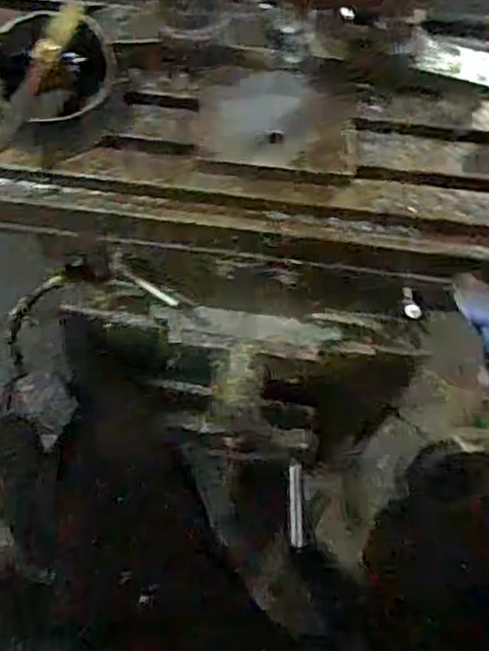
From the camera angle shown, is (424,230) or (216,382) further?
(216,382)

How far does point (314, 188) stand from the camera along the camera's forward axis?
1.734ft

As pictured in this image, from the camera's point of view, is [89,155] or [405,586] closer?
[89,155]

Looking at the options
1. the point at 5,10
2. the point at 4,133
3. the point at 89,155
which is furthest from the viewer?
the point at 5,10

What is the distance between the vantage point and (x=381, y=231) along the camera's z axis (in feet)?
1.745

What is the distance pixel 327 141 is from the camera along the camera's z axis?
528mm

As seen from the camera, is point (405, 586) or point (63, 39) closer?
point (63, 39)

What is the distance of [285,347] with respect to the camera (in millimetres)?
668

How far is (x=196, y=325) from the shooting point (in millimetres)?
646

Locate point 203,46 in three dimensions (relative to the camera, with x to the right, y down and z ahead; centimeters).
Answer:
(-3.4, -24.1, 53.1)

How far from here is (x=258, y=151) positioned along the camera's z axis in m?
0.530

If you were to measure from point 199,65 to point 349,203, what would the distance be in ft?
0.577

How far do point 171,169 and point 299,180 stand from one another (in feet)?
0.355

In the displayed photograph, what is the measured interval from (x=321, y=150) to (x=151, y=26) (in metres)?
0.181

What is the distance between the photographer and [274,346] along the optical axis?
667mm

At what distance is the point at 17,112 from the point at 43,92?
29 mm

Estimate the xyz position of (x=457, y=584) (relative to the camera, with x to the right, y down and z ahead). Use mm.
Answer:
(179, 216, 617)

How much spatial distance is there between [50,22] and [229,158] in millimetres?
184

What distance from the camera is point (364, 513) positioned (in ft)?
2.158

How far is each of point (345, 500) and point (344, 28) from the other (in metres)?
0.433

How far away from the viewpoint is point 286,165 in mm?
529

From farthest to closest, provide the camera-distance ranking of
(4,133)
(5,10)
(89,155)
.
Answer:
(5,10)
(89,155)
(4,133)

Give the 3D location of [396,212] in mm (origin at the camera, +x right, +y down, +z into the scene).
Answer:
(121, -93, 527)
